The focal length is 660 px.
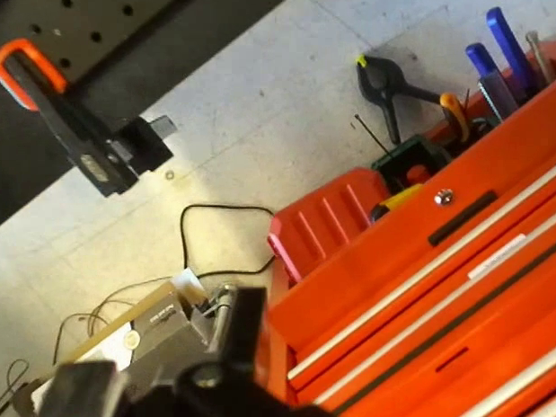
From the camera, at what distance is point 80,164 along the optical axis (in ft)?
1.348

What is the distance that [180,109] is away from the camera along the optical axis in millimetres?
1264

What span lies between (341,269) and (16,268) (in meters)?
0.794

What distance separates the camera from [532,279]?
22.04 inches

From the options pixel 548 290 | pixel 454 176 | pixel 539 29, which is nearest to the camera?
pixel 548 290

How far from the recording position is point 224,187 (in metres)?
1.295

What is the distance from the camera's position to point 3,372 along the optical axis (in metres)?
1.407

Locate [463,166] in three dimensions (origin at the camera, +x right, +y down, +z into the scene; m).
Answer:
(0.227, -0.051, 0.796)

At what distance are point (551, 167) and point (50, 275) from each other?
3.263 feet

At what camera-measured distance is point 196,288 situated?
1177 millimetres

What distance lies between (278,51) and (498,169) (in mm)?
567

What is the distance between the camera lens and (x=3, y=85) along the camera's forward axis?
44.3 cm

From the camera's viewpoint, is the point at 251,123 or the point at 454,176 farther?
the point at 251,123

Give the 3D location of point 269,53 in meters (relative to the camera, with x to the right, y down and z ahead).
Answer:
(-0.013, -0.283, 1.230)

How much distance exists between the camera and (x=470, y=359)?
1.822 feet

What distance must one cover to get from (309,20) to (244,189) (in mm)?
337

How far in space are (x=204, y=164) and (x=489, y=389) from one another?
86.2cm

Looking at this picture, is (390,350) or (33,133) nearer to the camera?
(33,133)

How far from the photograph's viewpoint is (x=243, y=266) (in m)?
1.331

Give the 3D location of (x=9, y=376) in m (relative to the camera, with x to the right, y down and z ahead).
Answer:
(-0.555, 0.350, 1.409)

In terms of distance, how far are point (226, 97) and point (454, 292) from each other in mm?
739

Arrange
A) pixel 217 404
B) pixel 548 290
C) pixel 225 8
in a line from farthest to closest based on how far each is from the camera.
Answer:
pixel 548 290 > pixel 225 8 > pixel 217 404

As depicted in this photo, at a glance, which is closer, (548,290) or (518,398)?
(518,398)
